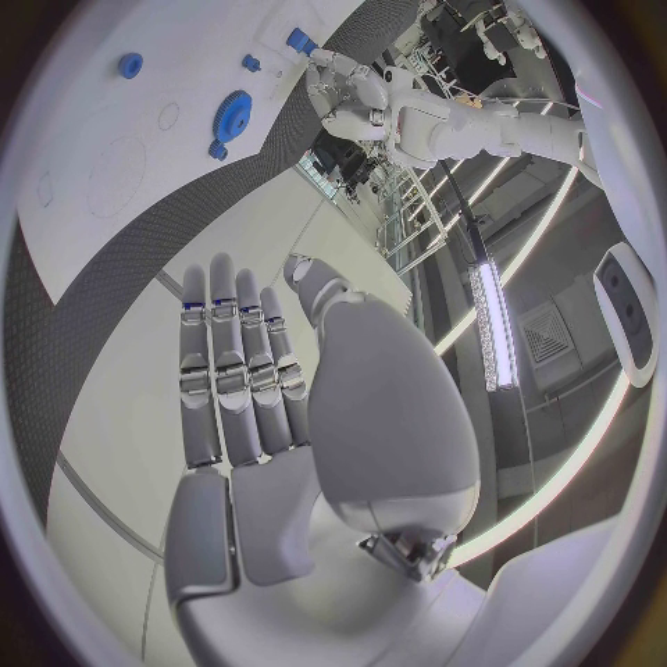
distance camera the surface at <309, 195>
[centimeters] roughly 102.6 centimeters
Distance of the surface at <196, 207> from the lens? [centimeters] roughly 24.3 centimeters
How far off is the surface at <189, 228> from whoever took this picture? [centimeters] roughly 26.3 centimeters
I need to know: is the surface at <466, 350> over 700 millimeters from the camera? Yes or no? yes
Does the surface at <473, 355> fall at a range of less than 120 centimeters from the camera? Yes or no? no
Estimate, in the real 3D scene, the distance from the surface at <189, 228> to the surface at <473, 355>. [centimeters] roughly 215.6 centimeters
